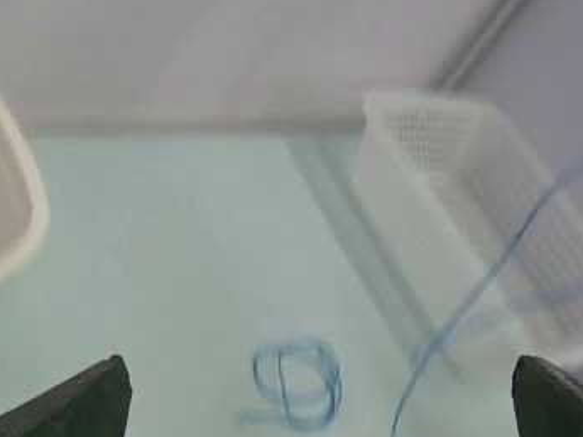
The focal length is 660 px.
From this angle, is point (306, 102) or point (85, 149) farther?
point (306, 102)

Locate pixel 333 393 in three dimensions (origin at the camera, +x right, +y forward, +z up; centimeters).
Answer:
(3.7, 57.2, -15.6)

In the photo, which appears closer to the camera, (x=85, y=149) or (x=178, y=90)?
(x=85, y=149)

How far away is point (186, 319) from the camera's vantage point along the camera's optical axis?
555 millimetres

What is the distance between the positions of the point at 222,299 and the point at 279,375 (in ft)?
0.28

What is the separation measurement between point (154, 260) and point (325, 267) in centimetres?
17.9

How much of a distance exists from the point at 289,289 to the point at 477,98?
426mm

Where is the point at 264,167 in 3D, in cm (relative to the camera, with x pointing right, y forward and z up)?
(-2.8, 72.8, 5.3)

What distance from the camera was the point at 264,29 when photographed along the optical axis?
68.6 cm

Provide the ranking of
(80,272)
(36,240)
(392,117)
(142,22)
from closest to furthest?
(36,240) < (80,272) < (142,22) < (392,117)

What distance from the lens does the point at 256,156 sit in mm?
734

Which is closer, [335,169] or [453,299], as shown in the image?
[453,299]

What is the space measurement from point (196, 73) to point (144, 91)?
5.5 centimetres

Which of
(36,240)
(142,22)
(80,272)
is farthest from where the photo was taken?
(142,22)

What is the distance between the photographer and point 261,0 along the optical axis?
0.65 meters

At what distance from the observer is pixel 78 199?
0.59 m

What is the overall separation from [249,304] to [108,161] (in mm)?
189

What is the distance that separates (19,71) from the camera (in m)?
0.59

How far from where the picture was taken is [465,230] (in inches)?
32.45

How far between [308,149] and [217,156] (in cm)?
12.7

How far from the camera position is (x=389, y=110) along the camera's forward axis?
0.74m

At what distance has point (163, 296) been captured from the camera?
560 millimetres

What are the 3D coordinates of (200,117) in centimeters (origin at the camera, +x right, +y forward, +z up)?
(-9.8, 73.8, 10.8)
